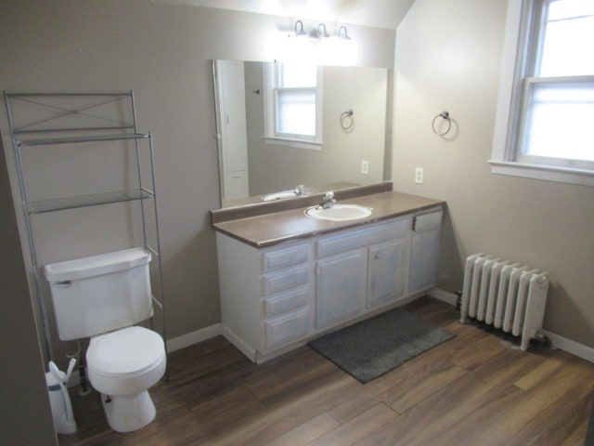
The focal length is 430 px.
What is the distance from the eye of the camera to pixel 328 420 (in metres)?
2.18

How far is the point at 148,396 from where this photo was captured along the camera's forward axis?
7.34ft

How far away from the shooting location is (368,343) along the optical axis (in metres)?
2.84

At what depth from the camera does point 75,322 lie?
2193 millimetres

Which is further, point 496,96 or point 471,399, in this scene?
point 496,96

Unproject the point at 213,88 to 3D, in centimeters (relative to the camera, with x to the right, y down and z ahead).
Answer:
(-50, -80, 259)

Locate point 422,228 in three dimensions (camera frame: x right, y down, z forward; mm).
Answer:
(937, 38, 3217)

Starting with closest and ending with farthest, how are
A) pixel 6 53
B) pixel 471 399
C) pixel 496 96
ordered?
pixel 6 53
pixel 471 399
pixel 496 96

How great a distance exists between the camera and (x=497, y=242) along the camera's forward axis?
9.89 ft

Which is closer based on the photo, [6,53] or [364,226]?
[6,53]

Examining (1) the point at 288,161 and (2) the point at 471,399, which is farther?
(1) the point at 288,161

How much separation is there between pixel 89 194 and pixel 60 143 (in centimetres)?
30

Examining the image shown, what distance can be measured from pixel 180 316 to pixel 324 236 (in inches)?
41.5

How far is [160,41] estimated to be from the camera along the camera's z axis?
2348 mm

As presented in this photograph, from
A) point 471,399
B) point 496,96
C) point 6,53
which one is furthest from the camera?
point 496,96

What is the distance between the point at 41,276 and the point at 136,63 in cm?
122

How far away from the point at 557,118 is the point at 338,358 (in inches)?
78.1

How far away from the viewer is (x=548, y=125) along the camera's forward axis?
8.77 ft

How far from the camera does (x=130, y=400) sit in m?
2.12

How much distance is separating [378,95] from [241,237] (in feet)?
5.74

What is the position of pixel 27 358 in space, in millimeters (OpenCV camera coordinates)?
(-642, 322, 1028)

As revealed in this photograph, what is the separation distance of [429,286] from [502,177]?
1.03 meters

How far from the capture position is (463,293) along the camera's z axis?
3.09m
